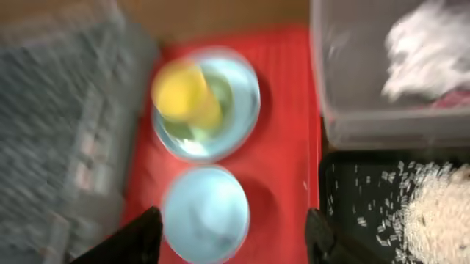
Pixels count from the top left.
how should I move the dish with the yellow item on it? Keep it level and go slowly.
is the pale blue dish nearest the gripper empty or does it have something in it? It looks empty.
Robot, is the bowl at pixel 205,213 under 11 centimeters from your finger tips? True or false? false
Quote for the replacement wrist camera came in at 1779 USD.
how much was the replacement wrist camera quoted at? It was quoted at 1779 USD.
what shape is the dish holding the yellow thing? It's round.
